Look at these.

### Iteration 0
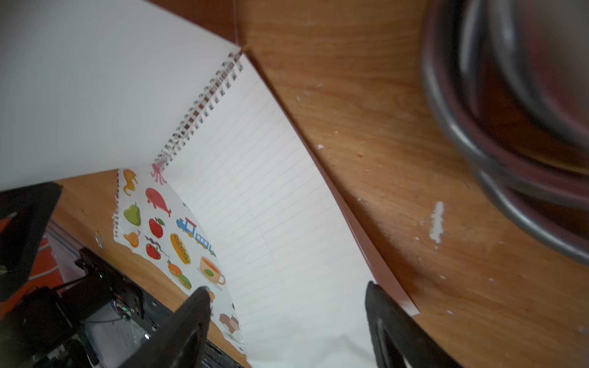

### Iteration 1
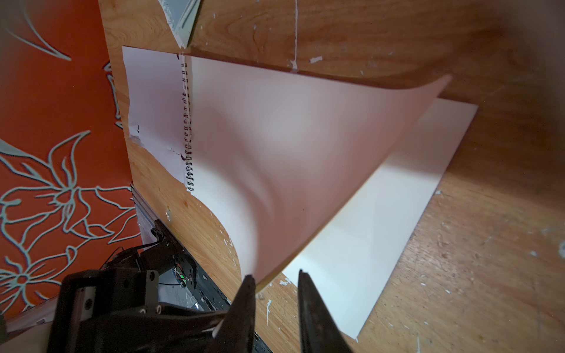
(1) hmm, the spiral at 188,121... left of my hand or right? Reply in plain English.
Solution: Left.
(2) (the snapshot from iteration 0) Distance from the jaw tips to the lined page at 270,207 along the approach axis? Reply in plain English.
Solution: About 0.092 m.
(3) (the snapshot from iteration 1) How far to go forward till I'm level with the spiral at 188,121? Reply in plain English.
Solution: 0.227 m or so.
